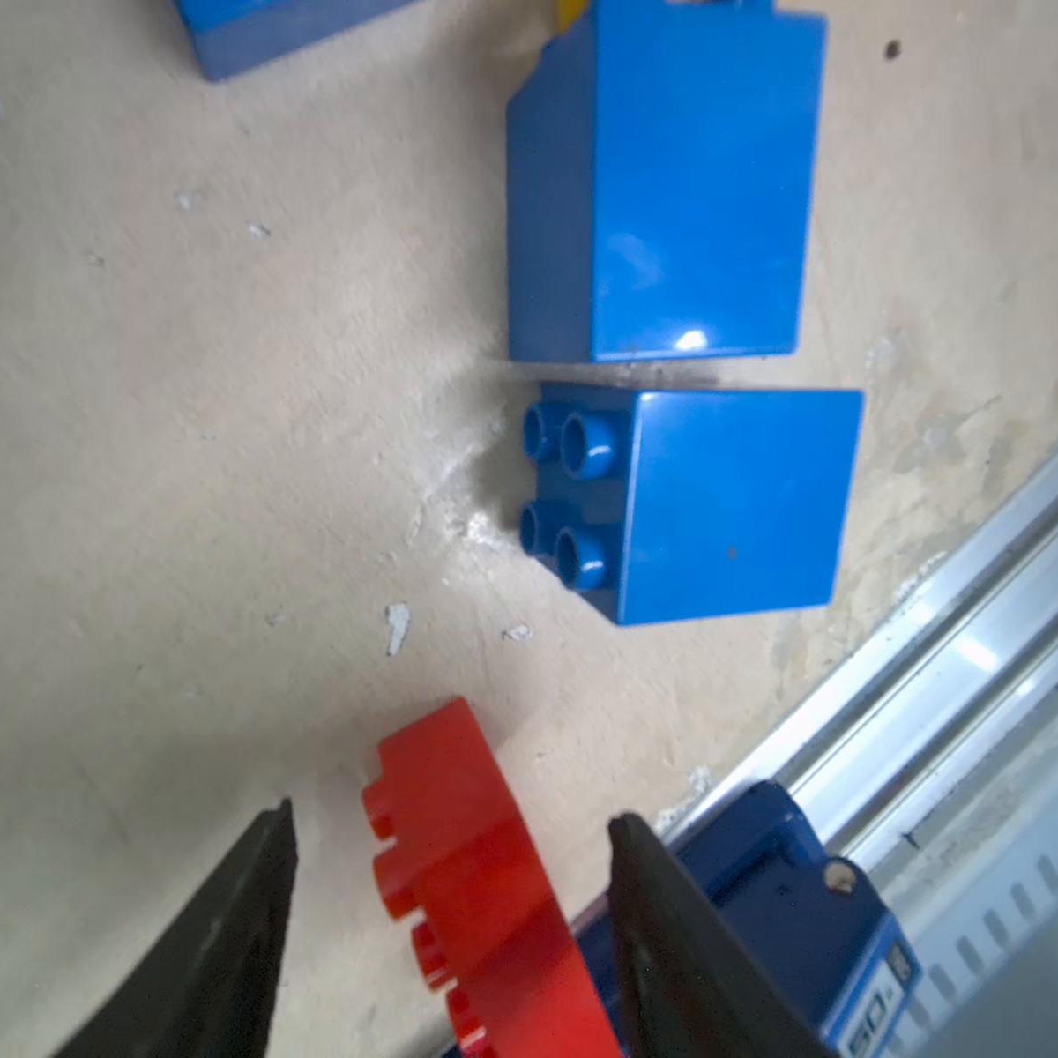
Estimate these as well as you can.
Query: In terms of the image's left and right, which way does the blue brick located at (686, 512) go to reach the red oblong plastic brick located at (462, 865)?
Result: Left
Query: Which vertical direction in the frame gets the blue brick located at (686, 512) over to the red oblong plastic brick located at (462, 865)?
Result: Down
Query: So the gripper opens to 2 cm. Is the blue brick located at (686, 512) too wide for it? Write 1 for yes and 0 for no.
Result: 1
